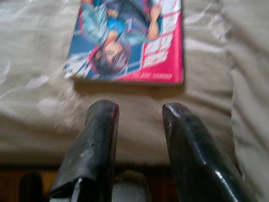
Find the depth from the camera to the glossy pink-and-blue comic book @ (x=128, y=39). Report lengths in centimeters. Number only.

23.5

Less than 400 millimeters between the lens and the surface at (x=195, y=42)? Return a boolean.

True

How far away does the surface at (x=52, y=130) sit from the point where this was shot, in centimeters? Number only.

22.7

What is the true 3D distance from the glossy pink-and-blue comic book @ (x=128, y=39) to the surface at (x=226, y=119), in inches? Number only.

6.4

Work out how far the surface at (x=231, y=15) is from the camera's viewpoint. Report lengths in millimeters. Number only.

193

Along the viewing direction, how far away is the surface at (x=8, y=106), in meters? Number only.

0.229

